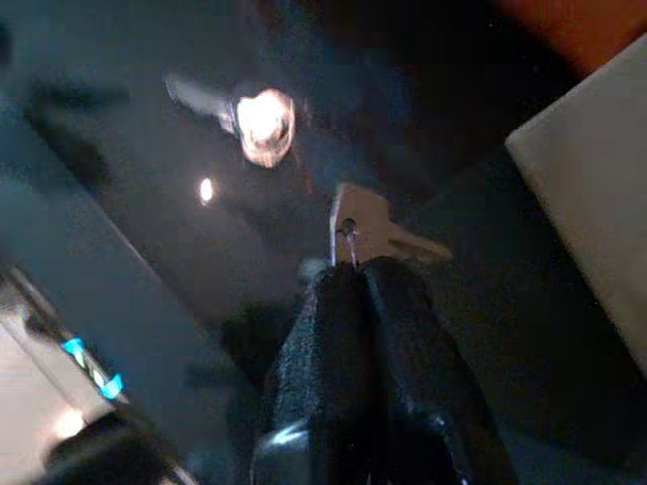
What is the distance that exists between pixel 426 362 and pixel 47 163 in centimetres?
15.5

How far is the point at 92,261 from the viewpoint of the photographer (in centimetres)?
14.5

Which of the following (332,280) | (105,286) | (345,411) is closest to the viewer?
(345,411)

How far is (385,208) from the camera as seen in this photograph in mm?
115

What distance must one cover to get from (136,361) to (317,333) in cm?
9.9

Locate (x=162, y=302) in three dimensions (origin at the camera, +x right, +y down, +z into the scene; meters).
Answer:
(-0.057, 0.023, 0.145)

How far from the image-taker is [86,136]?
0.15 meters

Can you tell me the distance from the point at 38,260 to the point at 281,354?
0.12 metres

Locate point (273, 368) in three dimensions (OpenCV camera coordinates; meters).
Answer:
(-0.008, 0.021, 0.066)

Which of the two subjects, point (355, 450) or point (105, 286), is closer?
point (355, 450)

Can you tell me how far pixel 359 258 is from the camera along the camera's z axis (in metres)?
0.11

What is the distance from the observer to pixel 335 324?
6.9 centimetres

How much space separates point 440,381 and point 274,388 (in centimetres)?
2.5

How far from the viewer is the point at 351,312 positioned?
0.07 m

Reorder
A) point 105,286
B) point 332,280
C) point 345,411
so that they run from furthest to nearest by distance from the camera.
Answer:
point 105,286, point 332,280, point 345,411

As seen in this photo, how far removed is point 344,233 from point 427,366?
0.06 m

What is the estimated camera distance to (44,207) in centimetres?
14.8

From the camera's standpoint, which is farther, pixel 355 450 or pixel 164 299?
pixel 164 299

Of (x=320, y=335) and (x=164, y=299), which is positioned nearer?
(x=320, y=335)

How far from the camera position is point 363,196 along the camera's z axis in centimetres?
11.3

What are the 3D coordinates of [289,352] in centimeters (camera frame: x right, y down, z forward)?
(-0.6, 1.9, 6.7)

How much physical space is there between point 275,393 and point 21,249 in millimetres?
130

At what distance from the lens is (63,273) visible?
0.14 meters
